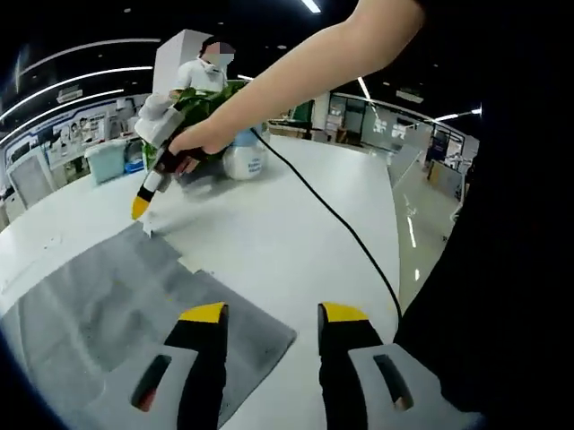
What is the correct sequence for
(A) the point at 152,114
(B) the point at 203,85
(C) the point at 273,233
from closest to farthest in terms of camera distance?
(A) the point at 152,114 < (C) the point at 273,233 < (B) the point at 203,85

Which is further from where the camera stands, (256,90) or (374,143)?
(374,143)

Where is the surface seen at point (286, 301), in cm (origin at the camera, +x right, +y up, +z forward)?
(0.8, -9.5, 20.2)

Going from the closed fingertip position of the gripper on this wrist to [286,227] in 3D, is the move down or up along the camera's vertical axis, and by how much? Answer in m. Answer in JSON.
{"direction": "up", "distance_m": 0.033}

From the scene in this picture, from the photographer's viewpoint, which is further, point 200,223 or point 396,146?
point 396,146

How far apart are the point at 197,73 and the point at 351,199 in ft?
4.728

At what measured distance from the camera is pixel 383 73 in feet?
11.239

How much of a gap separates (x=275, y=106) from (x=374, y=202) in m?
0.391

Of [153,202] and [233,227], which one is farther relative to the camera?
[153,202]

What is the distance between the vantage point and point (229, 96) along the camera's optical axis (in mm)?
422

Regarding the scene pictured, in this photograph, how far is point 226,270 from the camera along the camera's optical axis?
0.235 meters

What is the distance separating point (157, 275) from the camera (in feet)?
0.675

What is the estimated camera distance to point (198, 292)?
0.198 m

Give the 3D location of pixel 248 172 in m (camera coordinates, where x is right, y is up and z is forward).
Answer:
(-0.082, 0.123, 0.500)

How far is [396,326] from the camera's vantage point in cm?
16.8

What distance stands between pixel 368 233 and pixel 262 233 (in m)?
0.201

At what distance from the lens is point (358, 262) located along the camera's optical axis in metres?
0.265

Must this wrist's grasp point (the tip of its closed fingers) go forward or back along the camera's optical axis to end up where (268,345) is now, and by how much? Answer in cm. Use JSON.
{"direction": "forward", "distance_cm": 2.9}

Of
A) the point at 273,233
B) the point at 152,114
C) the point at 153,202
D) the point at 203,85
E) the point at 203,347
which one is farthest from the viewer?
the point at 203,85

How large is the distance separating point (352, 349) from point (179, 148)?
0.927 ft

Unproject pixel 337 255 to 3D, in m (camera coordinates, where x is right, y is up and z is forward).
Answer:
(0.089, -0.058, 0.278)

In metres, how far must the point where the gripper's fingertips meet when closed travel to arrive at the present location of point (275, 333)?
0.077

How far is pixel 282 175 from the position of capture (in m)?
0.580

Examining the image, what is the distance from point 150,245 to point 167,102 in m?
0.219

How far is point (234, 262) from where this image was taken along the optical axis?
9.76 inches

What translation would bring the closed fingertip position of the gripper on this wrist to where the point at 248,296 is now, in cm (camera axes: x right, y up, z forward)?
(-3.2, -3.9, 7.9)

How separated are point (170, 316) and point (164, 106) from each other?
0.874 ft
